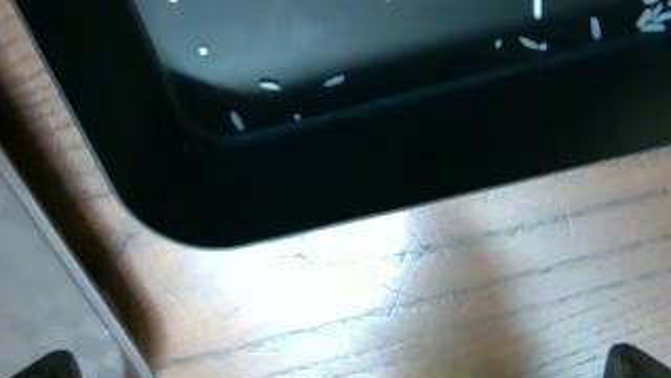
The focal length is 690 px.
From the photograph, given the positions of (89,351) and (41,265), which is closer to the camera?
(41,265)

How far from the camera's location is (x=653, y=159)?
21.9 centimetres

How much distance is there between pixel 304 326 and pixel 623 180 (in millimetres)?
123

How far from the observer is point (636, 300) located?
0.832ft

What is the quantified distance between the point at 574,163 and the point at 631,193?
0.241ft

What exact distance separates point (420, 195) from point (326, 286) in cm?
8.6

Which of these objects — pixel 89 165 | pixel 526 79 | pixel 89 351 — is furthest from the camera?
pixel 89 351

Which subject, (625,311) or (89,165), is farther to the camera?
(625,311)

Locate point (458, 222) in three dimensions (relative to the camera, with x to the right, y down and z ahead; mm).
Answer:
(42, 11, 232)

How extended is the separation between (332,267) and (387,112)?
6.7cm

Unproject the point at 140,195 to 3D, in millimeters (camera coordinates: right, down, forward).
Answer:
(-50, 2, 175)

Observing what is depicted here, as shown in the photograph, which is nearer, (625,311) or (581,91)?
(581,91)

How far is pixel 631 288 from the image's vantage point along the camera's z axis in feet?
0.821

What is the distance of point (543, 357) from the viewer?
27.0cm

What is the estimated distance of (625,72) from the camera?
18.5 cm

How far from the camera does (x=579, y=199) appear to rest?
228 millimetres

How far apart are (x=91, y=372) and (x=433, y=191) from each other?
164mm

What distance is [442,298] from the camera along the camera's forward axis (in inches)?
9.87

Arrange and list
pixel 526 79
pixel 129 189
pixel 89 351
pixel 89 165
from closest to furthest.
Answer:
pixel 129 189
pixel 526 79
pixel 89 165
pixel 89 351

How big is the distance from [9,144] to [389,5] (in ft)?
0.409

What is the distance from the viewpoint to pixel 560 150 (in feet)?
0.557

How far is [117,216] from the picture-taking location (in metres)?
0.228

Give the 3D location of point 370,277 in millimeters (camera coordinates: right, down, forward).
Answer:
(12, 31, 245)
